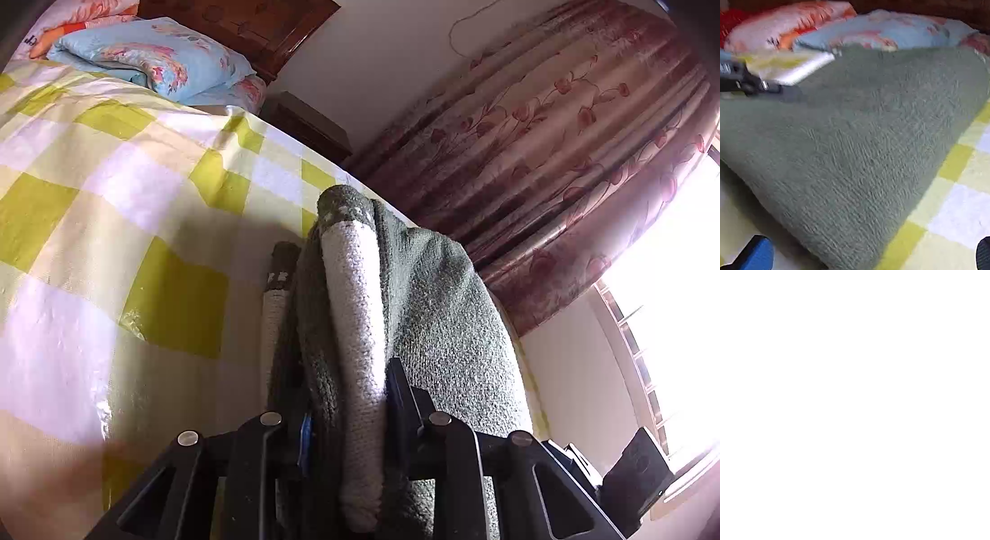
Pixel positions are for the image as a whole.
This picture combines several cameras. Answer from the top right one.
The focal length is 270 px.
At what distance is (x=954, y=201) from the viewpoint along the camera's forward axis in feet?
0.650

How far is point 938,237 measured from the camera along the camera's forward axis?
0.173 metres

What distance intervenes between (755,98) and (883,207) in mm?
155

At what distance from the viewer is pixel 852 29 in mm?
1130

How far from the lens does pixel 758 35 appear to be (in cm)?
118.0

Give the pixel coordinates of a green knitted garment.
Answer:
(843, 136)

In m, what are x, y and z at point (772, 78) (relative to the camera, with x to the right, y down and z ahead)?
(-0.150, -0.104, 0.464)

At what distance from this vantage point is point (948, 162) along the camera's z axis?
0.781ft

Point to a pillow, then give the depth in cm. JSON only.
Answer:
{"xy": [786, 25], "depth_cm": 120.1}

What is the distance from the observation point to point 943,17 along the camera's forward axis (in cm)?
153.4

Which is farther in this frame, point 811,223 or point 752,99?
point 752,99

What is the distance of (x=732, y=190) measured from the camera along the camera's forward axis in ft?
0.792

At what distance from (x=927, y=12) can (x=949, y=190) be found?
166.9cm

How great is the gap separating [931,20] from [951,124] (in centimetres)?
123.7

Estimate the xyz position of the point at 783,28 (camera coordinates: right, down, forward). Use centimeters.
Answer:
(-34.7, -51.5, 118.9)

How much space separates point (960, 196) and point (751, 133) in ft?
0.563

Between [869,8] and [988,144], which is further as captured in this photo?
[869,8]

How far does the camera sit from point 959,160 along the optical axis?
0.778 feet

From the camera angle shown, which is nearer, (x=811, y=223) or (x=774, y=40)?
(x=811, y=223)
